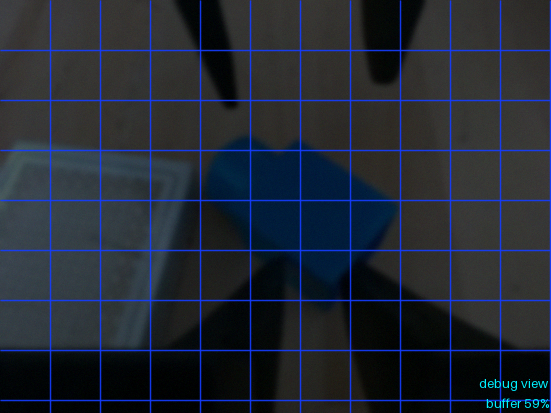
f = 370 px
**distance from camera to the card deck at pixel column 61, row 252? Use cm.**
The camera sees the card deck at pixel column 61, row 252 at a depth of 11.3 centimetres.

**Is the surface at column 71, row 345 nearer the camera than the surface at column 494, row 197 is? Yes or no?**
Yes.

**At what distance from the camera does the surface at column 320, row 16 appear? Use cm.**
The surface at column 320, row 16 appears at a camera distance of 18.5 centimetres.

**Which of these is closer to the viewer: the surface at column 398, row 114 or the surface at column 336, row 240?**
Between the surface at column 398, row 114 and the surface at column 336, row 240, the one more in the foreground is the surface at column 336, row 240.

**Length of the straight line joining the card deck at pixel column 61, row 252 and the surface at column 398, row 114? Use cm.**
The actual distance between the card deck at pixel column 61, row 252 and the surface at column 398, row 114 is close to 13.8 centimetres.

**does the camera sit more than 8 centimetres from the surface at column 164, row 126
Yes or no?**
Yes.

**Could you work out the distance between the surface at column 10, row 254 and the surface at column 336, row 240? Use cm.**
The segment joining the surface at column 10, row 254 and the surface at column 336, row 240 has a length of 9.9 centimetres.

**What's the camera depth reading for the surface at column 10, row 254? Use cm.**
The range from the camera to the surface at column 10, row 254 is 11.3 centimetres.

